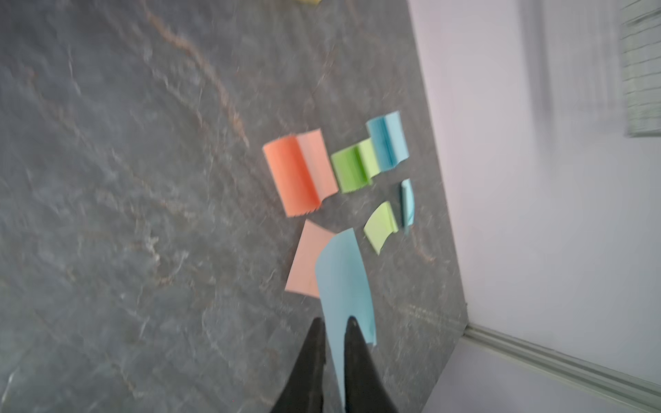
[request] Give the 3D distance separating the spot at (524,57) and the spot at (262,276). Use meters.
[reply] Roughly 0.507 meters.
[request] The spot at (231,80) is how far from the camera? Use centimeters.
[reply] Close to 23.2 centimeters.
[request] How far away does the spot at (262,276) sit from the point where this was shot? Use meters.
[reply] The depth is 0.246 meters.
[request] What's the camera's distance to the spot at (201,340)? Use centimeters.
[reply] Its depth is about 20.8 centimeters.
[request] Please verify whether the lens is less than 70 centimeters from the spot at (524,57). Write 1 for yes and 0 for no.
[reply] 1
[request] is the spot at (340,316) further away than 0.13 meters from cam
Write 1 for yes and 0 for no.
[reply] 1
